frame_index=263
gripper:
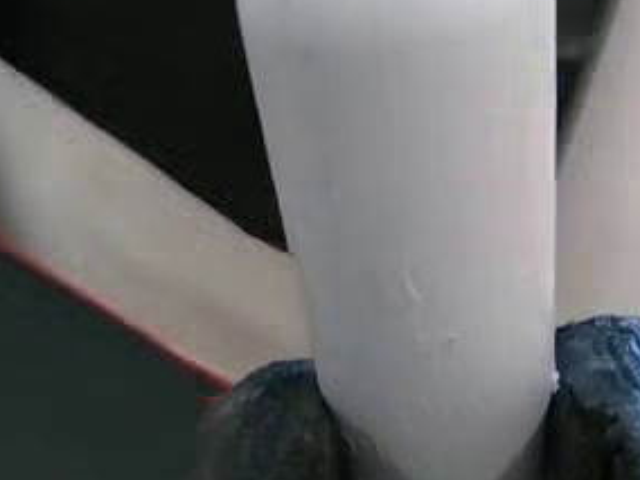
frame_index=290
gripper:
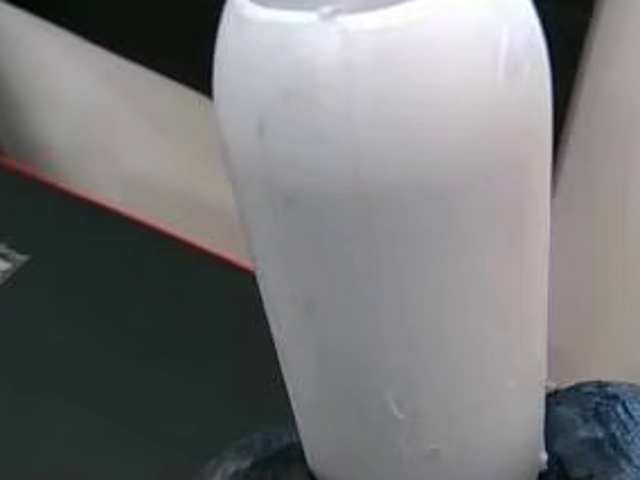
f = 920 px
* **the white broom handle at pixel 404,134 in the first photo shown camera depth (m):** 0.066
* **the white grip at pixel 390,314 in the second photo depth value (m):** 0.069
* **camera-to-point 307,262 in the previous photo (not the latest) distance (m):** 0.076
